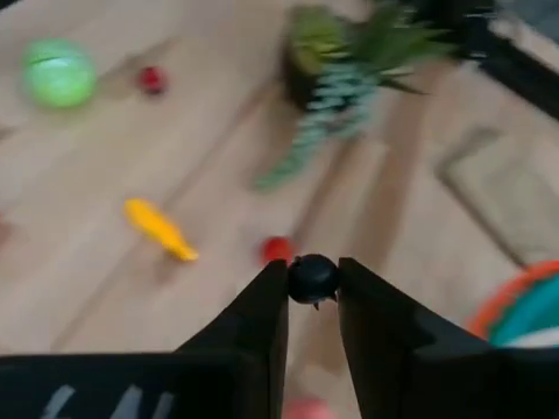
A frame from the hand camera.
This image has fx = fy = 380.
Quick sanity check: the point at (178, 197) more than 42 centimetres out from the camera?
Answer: no
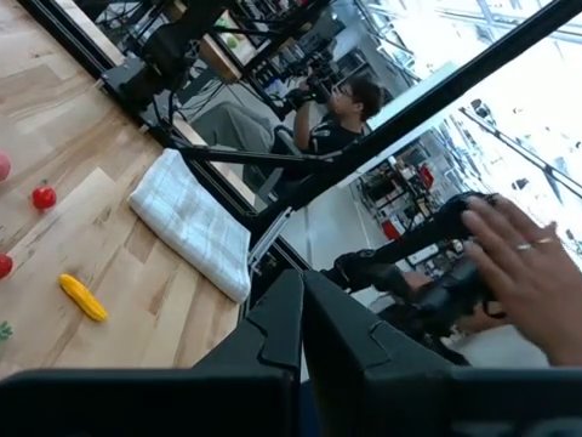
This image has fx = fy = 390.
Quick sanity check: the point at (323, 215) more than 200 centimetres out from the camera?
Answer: yes
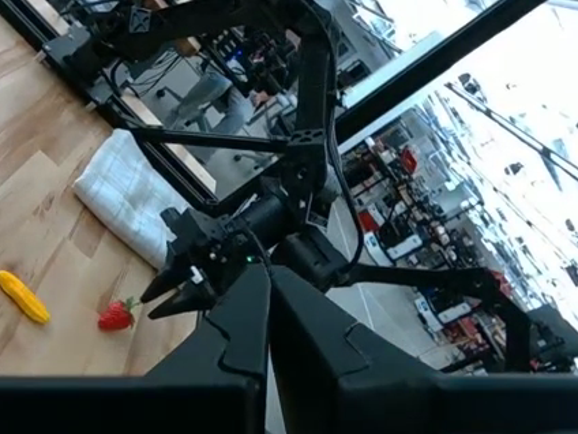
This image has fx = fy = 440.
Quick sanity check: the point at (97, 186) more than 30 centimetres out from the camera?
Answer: yes
